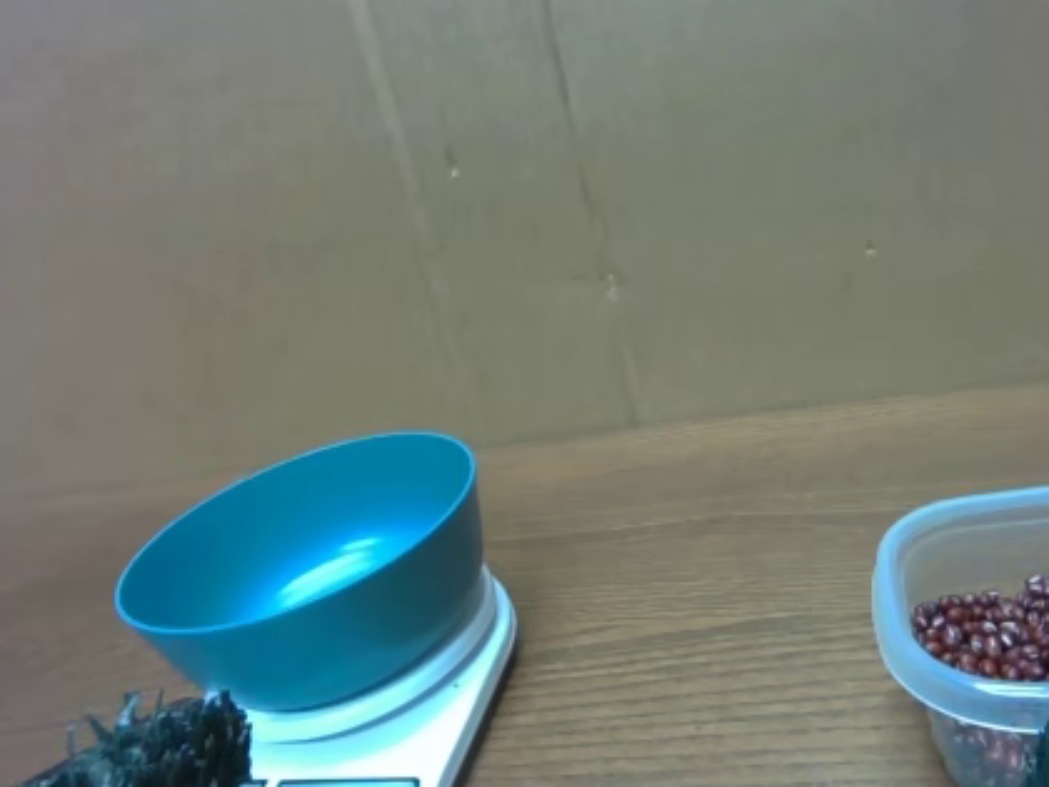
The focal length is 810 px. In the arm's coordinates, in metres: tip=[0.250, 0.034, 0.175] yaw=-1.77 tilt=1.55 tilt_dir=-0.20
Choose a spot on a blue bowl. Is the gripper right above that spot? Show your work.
Blue bowl: at (243, 565)
Going straight down, the gripper lands: below the image
Offset right in the image: about -0.245 m
Offset up in the image: about 0.287 m
Image right, in the arm's axes = (cos(yaw), sin(yaw)) = (cos(-1.77), sin(-1.77)) = (-0.198, -0.980)
Image up, in the arm's axes = (-sin(yaw), cos(yaw)) = (0.980, -0.198)
Move = offset right * image right + offset up * image up = -0.245 * (-0.198, -0.980) + 0.287 * (0.980, -0.198) = (0.330, 0.183) m
Target = tip + move = (0.250, 0.034) + (0.330, 0.183) = (0.580, 0.217) m
Distance to move = sqrt(0.330^2 + 0.183^2) = 0.377 m
Lined up (within 0.02 m)? 0.377 >= 0.02, so no
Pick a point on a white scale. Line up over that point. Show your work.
White scale: at (360, 760)
Going straight down, the gripper lands: below the image
Offset right in the image: about -0.159 m
Offset up in the image: about 0.179 m
Image right, in the arm's axes = (cos(yaw), sin(yaw)) = (cos(-1.77), sin(-1.77)) = (-0.198, -0.980)
Image up, in the arm's axes = (-sin(yaw), cos(yaw)) = (0.980, -0.198)
Move = offset right * image right + offset up * image up = -0.159 * (-0.198, -0.980) + 0.179 * (0.980, -0.198) = (0.207, 0.120) m
Target = tip + move = (0.250, 0.034) + (0.207, 0.120) = (0.457, 0.154) m
Distance to move = sqrt(0.207^2 + 0.120^2) = 0.239 m
Already lined up (within 0.02 m)? 0.239 >= 0.02, so no
